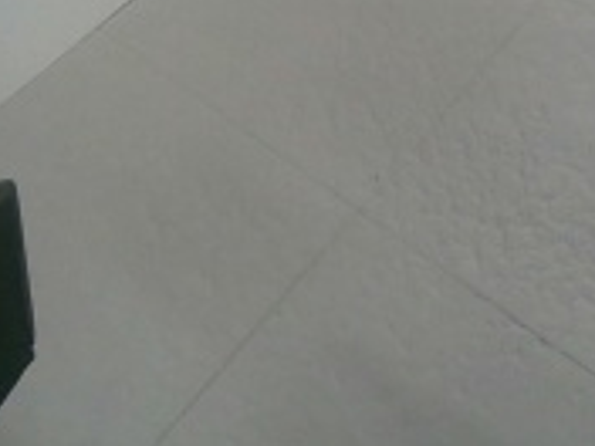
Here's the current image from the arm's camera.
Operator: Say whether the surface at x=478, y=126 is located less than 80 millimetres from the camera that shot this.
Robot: No
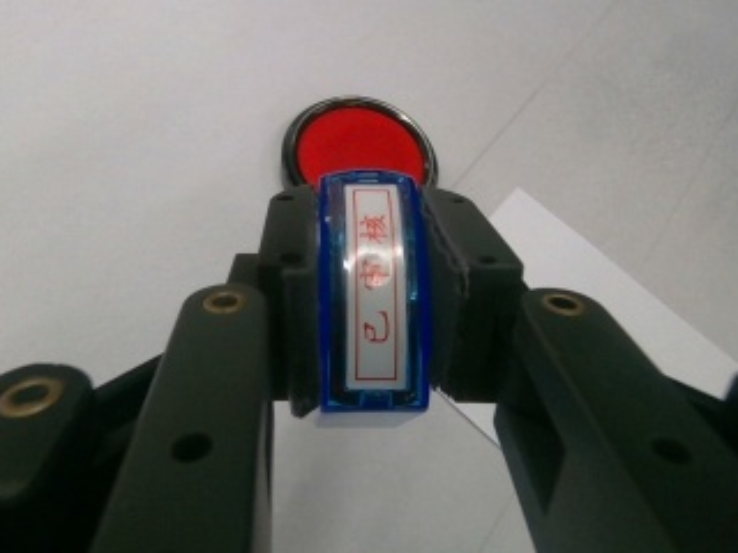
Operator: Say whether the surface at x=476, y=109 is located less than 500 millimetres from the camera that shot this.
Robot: Yes
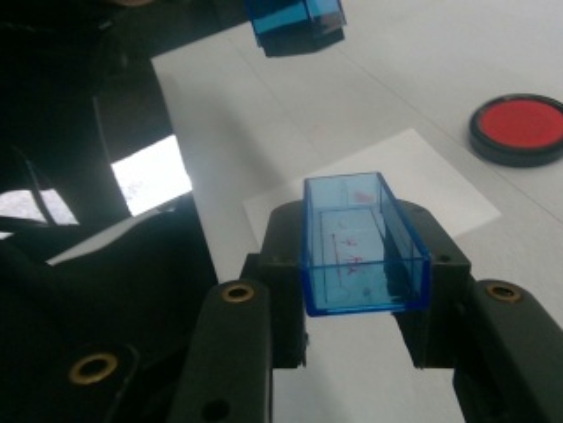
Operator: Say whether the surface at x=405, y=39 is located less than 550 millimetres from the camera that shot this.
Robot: Yes
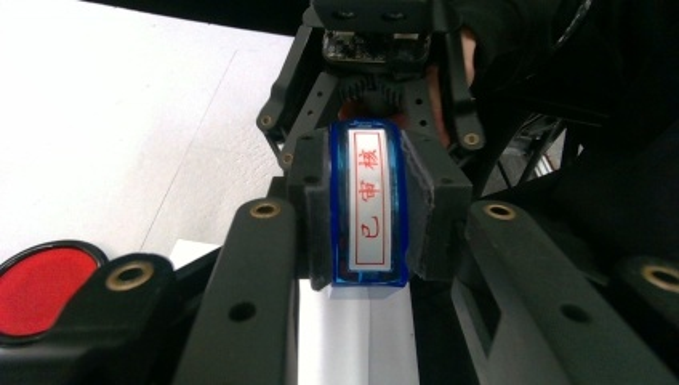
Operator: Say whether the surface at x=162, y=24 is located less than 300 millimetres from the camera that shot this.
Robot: No
